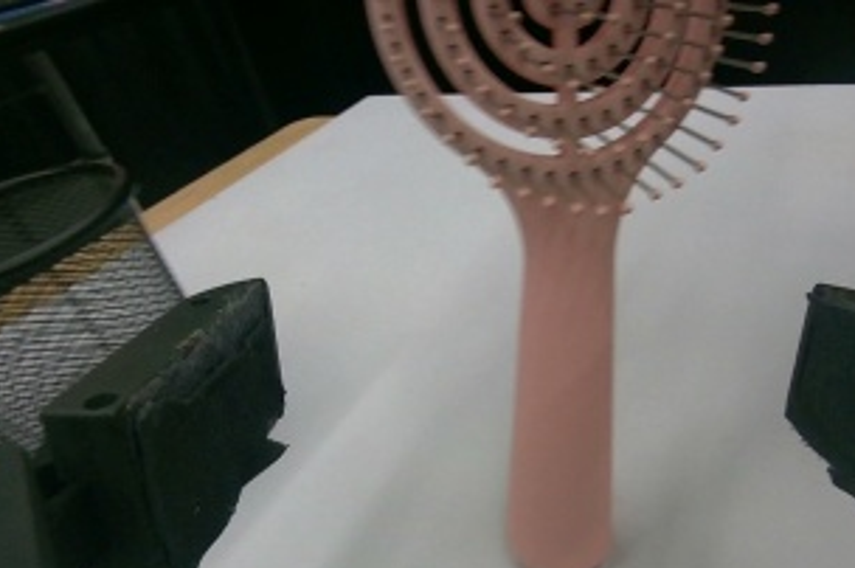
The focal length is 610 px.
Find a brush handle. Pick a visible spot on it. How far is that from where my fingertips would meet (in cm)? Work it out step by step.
Where the fingertips would meet: pixel (546, 348), depth ≈ 11.2 cm
Brush handle: pixel (561, 470), depth ≈ 15.6 cm
Ahead = object depth - fingertip depth = 15.6 - 11.2 = 4.4 cm
Right of the fingertips ≈ 0.8 cm
Down from the fingertips ≈ 3.2 cm
Distance = √(ahead² + right² + down²) = √(4.4² + 0.8² + 3.2²) = 5.5 cm
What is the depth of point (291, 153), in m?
0.50
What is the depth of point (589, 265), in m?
0.14
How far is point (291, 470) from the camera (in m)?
0.23
